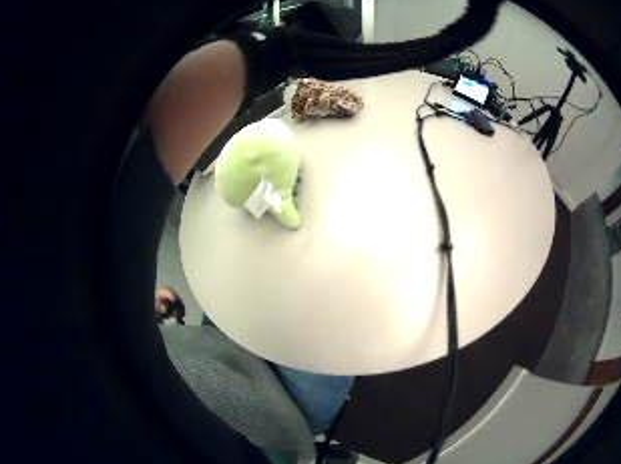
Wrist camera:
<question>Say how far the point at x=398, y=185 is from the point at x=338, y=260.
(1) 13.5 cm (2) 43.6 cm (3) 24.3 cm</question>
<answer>1</answer>
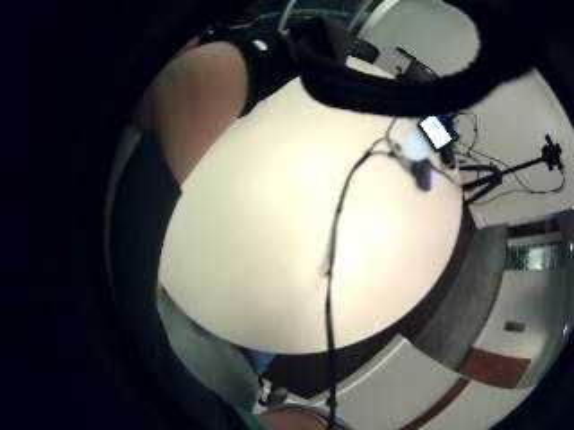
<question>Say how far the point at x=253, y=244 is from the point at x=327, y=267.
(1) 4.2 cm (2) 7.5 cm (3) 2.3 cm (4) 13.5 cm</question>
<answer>4</answer>
